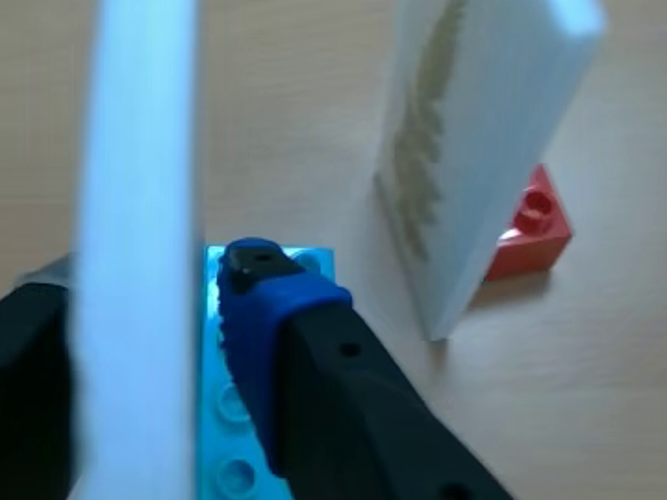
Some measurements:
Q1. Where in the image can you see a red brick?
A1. (534, 225)

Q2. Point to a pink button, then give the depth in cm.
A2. Not found.

